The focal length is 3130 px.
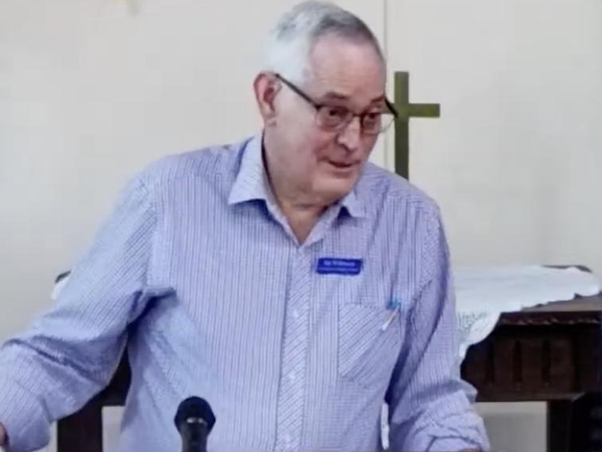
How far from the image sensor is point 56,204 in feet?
24.1

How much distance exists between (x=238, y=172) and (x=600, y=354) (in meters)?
1.66

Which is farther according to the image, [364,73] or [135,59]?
[135,59]

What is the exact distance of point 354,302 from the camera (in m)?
4.48

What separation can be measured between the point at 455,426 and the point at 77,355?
0.55 metres

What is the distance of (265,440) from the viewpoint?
173 inches

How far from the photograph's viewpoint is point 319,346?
4.43 m

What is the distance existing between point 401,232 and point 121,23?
9.13ft

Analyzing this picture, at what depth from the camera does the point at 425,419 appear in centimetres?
446

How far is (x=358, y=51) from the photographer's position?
417 cm

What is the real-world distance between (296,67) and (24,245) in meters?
3.22

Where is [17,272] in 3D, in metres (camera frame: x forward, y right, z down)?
(7.39, -0.67, 0.11)

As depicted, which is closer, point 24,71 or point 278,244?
point 278,244

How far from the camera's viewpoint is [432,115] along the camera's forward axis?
22.0 feet

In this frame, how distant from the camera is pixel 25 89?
23.9ft

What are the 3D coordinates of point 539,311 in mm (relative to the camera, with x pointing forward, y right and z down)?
(6108, 465, 166)

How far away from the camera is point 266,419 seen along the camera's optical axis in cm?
439

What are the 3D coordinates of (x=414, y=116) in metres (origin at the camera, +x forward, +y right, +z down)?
(6.68, 0.24, -0.23)

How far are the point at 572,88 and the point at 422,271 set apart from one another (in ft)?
9.84

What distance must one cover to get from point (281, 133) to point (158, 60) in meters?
2.97

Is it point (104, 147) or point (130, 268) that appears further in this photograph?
point (104, 147)
